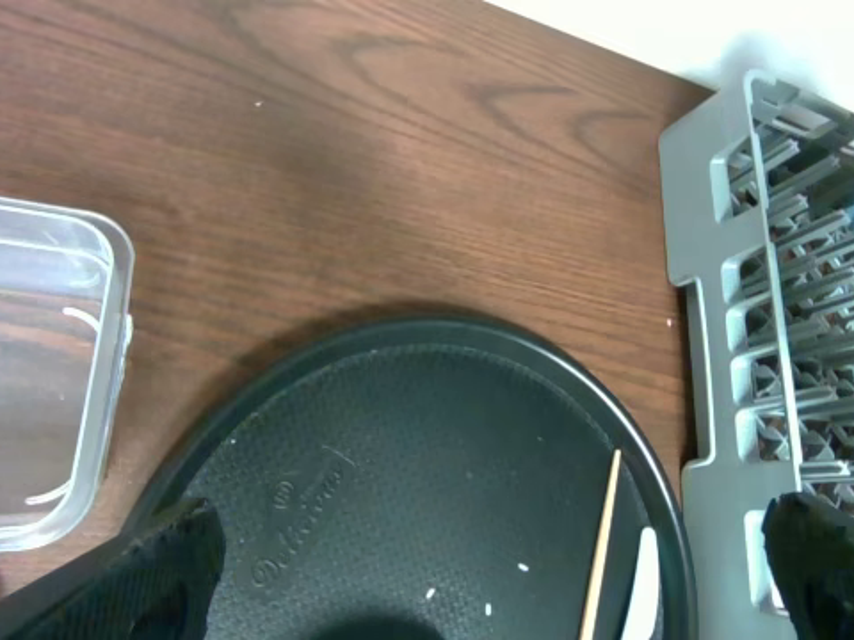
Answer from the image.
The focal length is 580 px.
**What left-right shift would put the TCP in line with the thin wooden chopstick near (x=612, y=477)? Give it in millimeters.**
Right 84mm

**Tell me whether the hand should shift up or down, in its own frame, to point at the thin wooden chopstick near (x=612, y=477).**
Down

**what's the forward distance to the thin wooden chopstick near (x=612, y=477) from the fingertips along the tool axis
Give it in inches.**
10.1in

